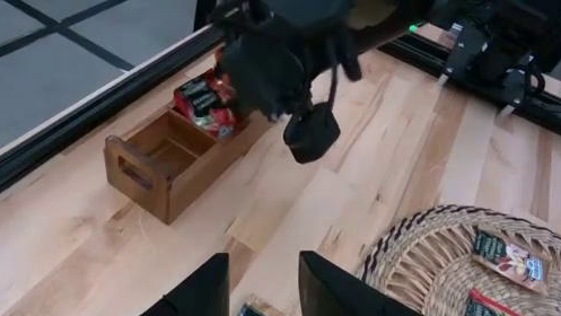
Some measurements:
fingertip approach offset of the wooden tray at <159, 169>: 19.2 cm.
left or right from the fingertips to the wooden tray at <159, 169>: Left.
